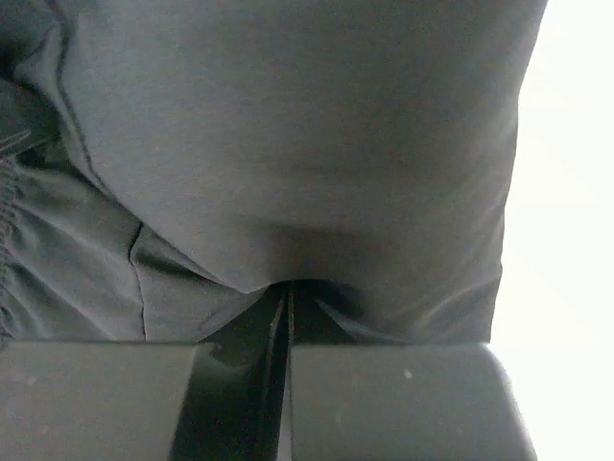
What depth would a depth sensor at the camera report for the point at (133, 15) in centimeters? 9.6
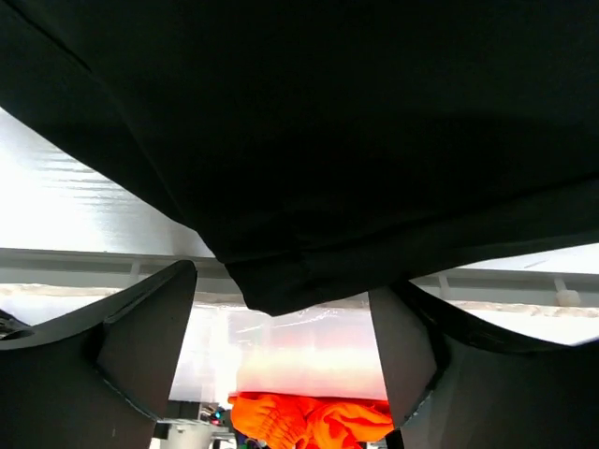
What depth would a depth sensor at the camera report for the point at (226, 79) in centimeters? 6.7
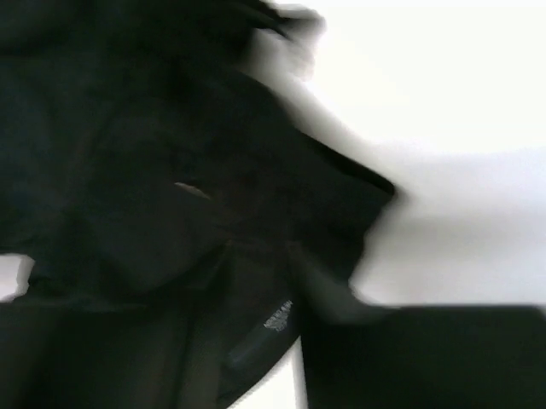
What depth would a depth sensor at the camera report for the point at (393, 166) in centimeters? 22.1
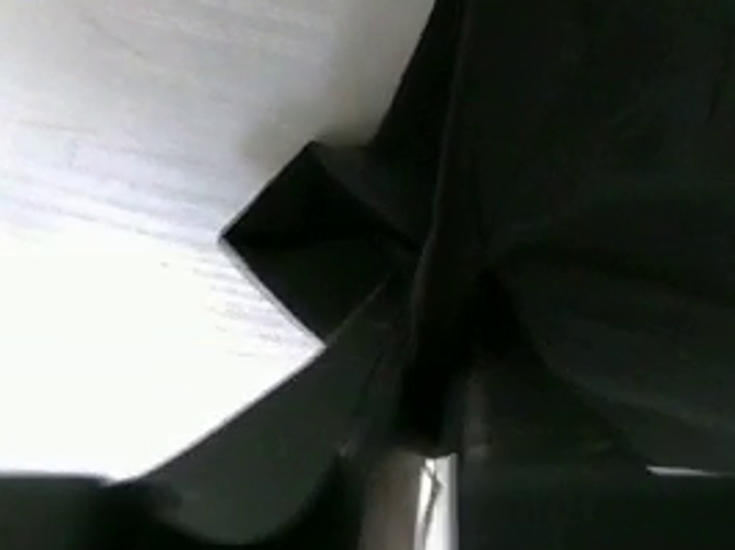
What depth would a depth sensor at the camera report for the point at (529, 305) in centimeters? 17.9
